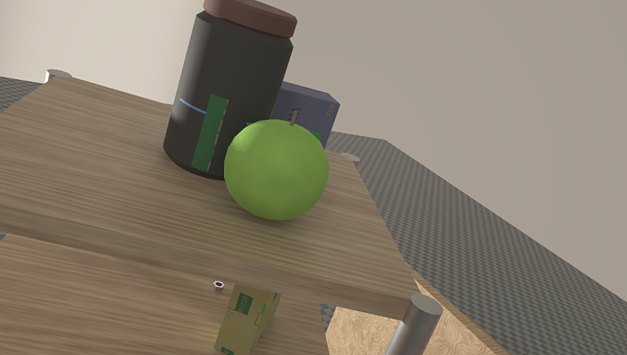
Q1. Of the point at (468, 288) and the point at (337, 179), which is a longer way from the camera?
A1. That's the point at (468, 288).

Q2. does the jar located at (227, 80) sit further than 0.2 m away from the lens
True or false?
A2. True

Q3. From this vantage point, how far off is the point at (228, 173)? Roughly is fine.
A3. I'd estimate 0.36 m.

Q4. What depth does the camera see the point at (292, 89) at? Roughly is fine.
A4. Estimated at 0.49 m.

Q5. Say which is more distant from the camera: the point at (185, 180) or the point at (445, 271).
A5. The more distant is the point at (445, 271).

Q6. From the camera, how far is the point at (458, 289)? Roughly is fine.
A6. Somewhere near 3.56 m.

